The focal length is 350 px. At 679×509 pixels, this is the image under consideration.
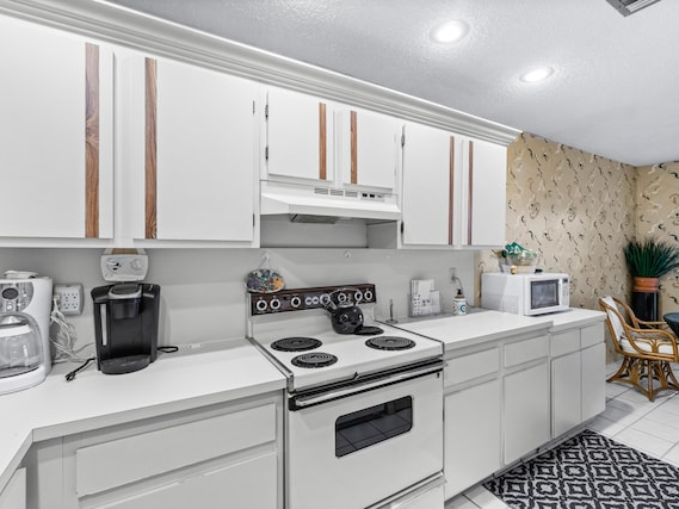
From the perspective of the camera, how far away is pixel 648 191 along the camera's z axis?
432cm

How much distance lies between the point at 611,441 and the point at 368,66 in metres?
3.12

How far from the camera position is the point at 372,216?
183cm

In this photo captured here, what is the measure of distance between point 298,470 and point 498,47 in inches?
87.1

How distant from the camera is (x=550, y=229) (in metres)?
3.41

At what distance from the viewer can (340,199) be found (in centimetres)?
189

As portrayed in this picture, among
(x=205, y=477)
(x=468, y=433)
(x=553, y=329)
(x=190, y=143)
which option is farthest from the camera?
(x=553, y=329)

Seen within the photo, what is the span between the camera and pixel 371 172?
1.97 m

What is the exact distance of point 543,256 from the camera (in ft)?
11.0

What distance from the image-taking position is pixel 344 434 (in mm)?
1525

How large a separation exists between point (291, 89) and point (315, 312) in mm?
1219

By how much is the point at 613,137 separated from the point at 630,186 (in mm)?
1641

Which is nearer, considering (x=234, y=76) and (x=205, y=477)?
(x=205, y=477)

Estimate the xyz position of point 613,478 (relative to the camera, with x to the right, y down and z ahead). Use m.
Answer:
(1.71, 1.39, 2.08)

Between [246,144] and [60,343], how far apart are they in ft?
3.86

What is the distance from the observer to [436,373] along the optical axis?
175 centimetres

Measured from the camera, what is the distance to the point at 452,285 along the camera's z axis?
2683mm

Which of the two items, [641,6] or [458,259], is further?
[458,259]

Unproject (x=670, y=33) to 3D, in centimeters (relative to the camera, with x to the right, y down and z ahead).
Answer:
(165, -110, 166)

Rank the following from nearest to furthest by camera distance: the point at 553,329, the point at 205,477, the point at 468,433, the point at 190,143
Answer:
the point at 205,477, the point at 190,143, the point at 468,433, the point at 553,329

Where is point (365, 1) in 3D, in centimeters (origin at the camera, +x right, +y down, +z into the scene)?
(12, -109, 149)

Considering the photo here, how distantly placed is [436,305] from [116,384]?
1958mm

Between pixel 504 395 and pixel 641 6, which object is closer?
pixel 641 6
